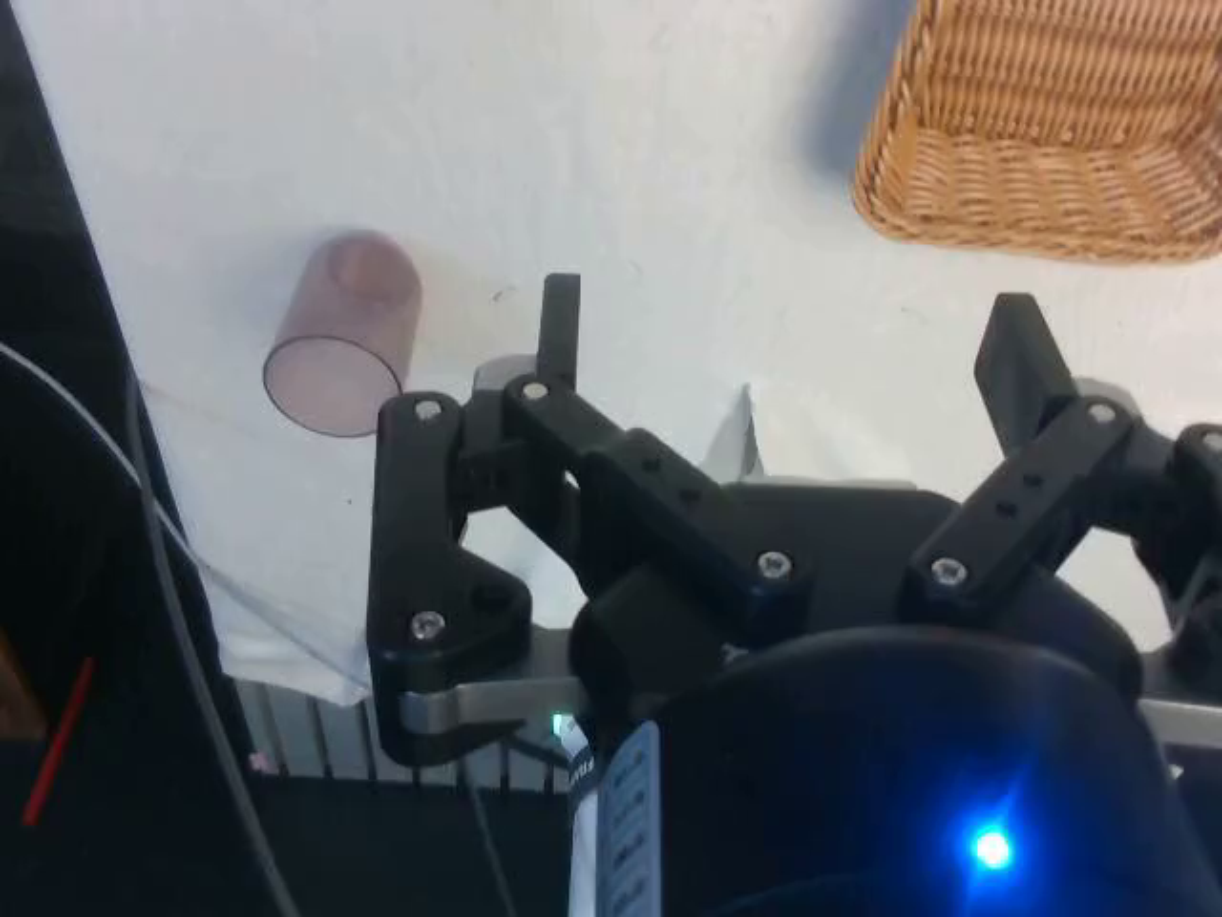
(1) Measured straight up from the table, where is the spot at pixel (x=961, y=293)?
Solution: 0mm
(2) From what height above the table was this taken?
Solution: 521mm
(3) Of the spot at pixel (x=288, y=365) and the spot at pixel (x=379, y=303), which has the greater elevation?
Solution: the spot at pixel (x=288, y=365)
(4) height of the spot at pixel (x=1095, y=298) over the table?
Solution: 0mm
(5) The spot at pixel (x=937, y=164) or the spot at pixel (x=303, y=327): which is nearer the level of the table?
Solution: the spot at pixel (x=937, y=164)
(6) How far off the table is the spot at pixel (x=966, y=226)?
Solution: 67mm
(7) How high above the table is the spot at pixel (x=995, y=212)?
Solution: 58mm
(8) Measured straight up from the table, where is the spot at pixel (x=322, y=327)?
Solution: 89mm
